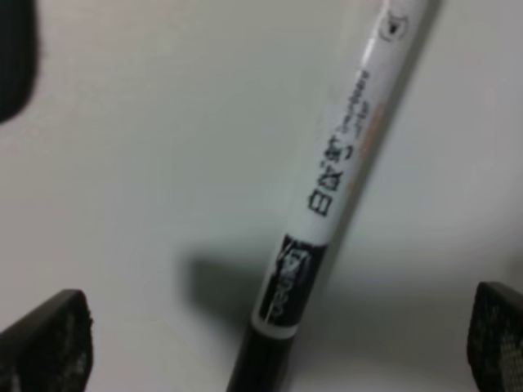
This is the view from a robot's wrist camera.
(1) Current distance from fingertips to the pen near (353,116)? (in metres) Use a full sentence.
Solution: From the fingertips, the distance to the pen comes to 0.055 metres.
